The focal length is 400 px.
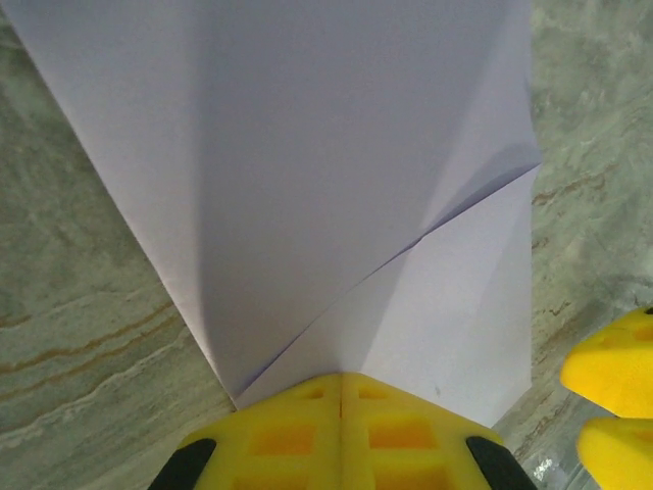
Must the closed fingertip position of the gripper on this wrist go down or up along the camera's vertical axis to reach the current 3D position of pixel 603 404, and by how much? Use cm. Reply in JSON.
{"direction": "down", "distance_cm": 2.3}

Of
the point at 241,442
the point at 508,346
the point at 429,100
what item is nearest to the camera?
the point at 241,442

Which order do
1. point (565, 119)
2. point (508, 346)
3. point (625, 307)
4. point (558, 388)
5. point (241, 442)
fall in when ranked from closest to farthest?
1. point (241, 442)
2. point (565, 119)
3. point (508, 346)
4. point (558, 388)
5. point (625, 307)

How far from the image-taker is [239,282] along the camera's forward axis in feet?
0.232

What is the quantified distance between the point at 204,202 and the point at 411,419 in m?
0.051

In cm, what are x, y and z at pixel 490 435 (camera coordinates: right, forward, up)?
(2.6, 6.4, -3.1)

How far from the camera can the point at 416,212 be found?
0.092 m

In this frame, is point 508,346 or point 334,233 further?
point 508,346

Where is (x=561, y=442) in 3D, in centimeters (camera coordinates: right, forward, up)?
(12.2, 20.9, -10.4)

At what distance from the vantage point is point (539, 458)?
0.643ft

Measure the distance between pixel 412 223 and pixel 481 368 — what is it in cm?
6.8

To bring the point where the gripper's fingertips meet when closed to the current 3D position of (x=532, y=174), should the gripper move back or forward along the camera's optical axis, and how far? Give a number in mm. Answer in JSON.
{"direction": "forward", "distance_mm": 22}

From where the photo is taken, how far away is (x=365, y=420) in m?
0.069

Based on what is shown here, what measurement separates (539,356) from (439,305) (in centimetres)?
7.8

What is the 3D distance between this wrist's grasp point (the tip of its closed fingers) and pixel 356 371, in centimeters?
0.7

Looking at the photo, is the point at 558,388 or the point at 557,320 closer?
the point at 557,320

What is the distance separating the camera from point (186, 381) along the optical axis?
7.0 centimetres

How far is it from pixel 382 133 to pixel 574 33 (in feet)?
0.234

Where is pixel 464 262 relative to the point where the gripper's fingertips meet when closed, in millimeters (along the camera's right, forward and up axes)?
(35, 15, 30)

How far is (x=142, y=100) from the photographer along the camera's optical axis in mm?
54

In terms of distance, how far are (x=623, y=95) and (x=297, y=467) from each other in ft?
0.502

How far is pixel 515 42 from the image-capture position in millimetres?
94

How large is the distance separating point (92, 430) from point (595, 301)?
191 mm

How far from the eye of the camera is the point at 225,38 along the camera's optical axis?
0.189 feet

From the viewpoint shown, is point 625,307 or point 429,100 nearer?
point 429,100

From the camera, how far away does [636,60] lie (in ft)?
0.431

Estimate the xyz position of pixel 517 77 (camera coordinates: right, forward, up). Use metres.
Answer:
(0.046, 0.098, 0.042)
